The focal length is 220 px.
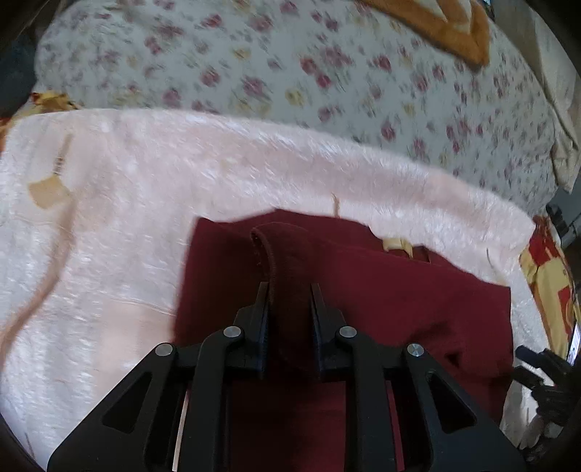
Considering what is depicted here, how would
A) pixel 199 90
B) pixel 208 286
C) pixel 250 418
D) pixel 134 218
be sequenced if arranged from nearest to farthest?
pixel 250 418 < pixel 208 286 < pixel 134 218 < pixel 199 90

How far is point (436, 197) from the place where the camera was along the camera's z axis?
29.1cm

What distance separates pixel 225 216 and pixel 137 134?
0.17 m

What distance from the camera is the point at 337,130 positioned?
266 mm

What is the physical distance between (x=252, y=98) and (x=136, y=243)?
0.722 feet

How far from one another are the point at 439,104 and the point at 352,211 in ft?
0.82

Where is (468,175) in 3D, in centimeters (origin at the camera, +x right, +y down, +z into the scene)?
(34.2, -11.8, 30.8)

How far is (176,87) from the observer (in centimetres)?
22.3

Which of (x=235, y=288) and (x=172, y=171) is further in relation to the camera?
(x=172, y=171)

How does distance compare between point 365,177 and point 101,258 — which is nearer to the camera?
point 101,258

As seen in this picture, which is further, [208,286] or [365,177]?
[365,177]

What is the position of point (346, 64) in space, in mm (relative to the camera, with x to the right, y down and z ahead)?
(80, -237, 228)

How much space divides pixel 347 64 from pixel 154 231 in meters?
0.32

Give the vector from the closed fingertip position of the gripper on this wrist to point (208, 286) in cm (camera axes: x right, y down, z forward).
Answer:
(-4.9, -0.4, 0.2)

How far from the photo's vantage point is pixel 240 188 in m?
0.26

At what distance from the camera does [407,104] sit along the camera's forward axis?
0.843ft

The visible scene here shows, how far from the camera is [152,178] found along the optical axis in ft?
0.74

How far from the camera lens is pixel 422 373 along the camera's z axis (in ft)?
0.16

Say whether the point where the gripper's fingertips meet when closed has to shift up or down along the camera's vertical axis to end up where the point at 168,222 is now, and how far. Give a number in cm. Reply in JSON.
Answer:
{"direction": "up", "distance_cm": 5.1}

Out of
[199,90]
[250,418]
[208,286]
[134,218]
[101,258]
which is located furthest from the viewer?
[199,90]

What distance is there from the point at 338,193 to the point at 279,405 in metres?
0.25

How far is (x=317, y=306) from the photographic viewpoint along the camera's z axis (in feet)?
0.28

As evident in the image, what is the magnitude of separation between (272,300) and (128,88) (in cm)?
35.1

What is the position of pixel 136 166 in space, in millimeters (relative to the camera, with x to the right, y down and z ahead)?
(-186, -88, 218)

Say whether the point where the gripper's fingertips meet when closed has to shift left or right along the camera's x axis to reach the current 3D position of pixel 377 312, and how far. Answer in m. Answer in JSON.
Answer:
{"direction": "right", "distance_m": 0.054}

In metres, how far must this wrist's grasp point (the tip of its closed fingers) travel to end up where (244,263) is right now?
0.04

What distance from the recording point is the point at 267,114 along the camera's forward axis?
0.25 m
